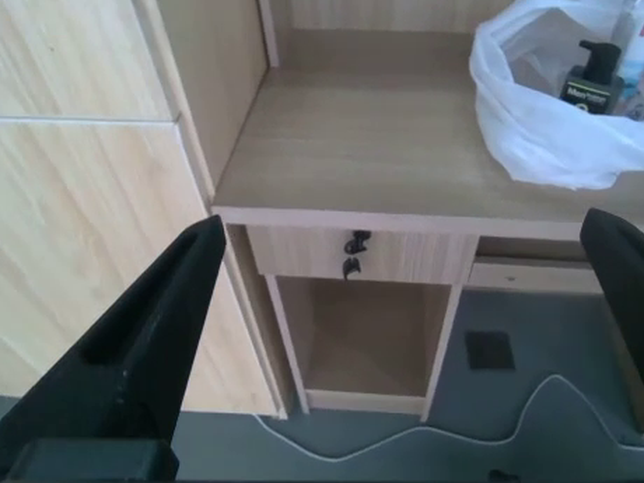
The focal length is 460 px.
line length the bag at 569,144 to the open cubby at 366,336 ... 24 in
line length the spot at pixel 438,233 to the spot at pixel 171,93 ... 12 in
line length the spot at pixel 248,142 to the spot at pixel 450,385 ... 27 in
